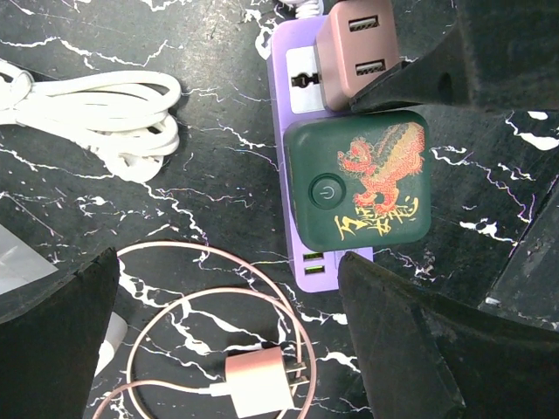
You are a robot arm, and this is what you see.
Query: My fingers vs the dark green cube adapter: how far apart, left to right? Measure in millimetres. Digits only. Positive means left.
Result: -53
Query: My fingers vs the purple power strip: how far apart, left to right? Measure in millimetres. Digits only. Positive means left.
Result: -34
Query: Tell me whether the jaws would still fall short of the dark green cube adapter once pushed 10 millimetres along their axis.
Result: yep
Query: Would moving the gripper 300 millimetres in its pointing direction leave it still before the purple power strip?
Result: nope
